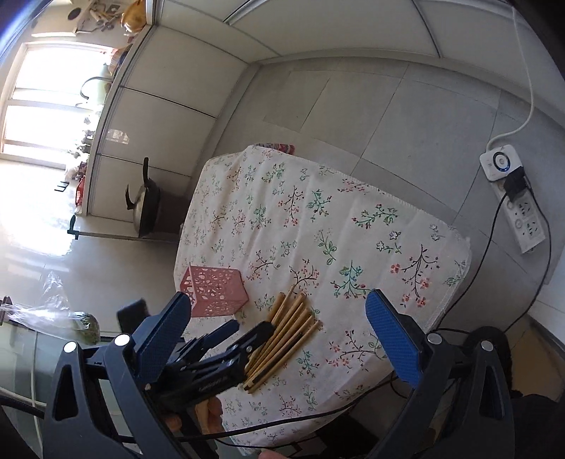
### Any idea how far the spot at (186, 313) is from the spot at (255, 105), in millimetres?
1172 millimetres

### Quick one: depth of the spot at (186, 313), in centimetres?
9.9 centimetres

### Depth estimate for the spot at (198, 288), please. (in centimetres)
32.4 centimetres

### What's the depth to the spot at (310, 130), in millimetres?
692 millimetres

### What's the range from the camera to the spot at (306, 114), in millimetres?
718 millimetres

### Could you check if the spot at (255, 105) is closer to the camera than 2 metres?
yes

